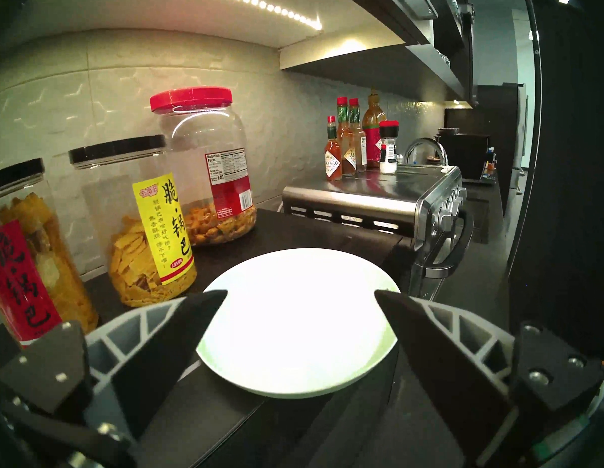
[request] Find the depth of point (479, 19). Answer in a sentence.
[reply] I'd estimate 207.1 centimetres.
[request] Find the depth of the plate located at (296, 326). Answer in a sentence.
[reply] I'd estimate 21.6 centimetres.
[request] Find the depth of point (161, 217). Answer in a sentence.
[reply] I'd estimate 23.2 centimetres.
